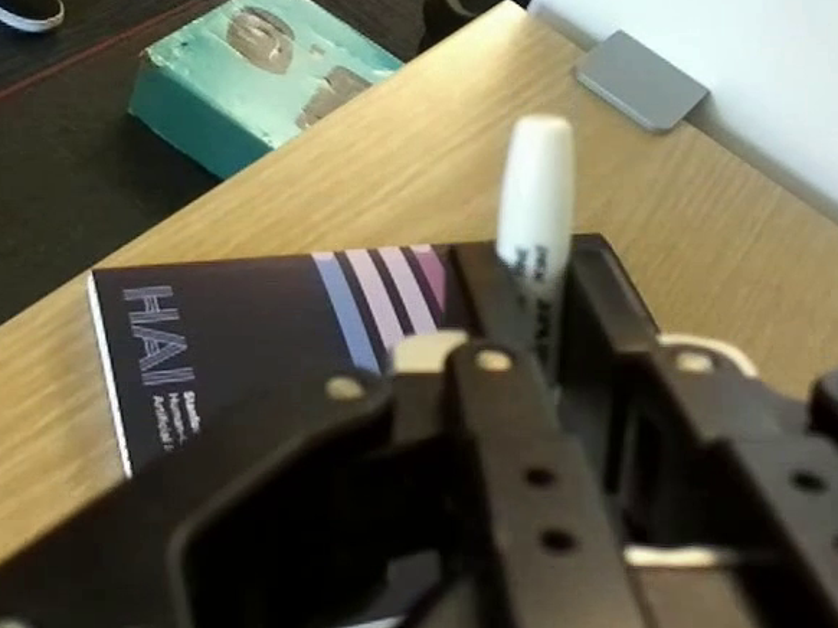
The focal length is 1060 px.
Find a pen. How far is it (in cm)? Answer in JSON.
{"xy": [536, 180], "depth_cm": 16.3}
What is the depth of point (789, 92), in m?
0.516
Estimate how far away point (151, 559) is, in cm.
9.2
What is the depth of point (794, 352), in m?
0.440
